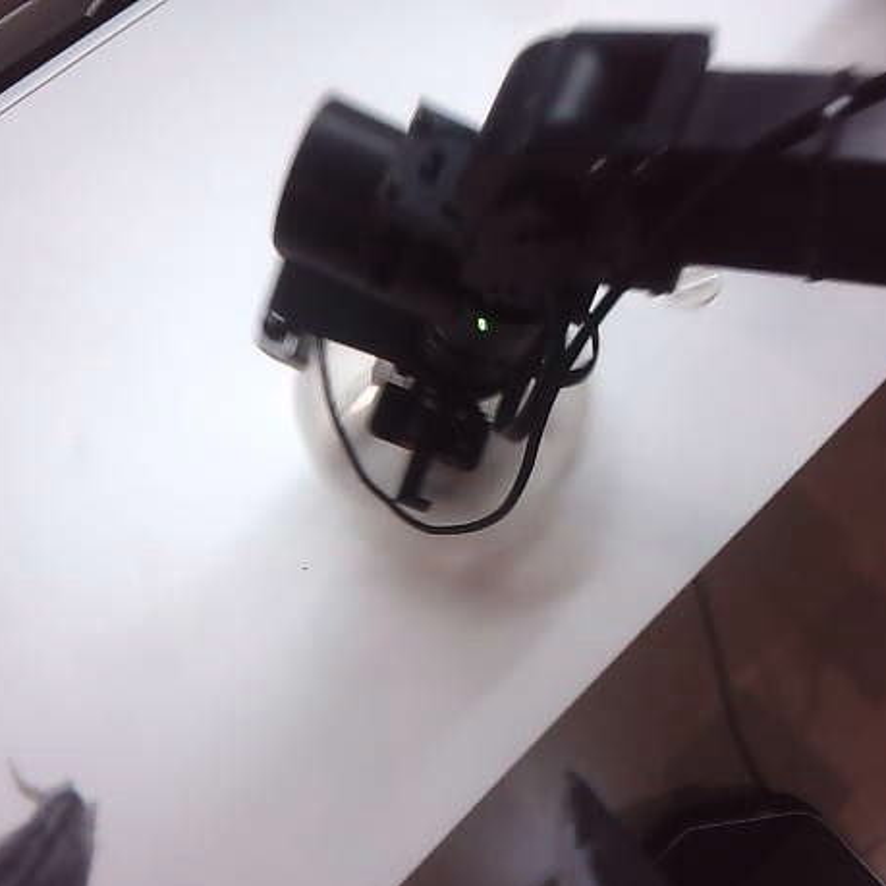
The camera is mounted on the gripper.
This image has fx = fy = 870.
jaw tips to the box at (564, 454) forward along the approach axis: 39.6 cm
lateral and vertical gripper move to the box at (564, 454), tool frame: right: 10.0 cm and down: 16.8 cm
